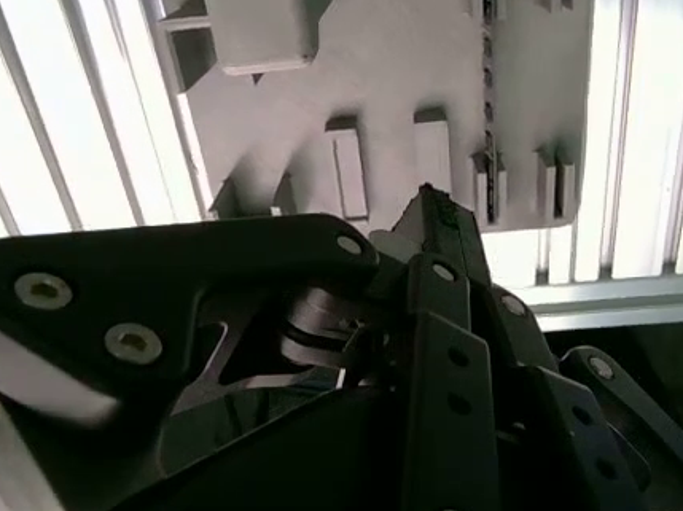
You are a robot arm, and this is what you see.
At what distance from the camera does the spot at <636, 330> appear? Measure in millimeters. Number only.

1312

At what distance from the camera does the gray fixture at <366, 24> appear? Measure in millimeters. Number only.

314

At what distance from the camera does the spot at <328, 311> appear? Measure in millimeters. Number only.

112

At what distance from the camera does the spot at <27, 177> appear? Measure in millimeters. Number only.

379

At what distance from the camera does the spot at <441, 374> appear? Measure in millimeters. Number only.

89

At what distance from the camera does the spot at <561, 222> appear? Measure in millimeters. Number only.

337

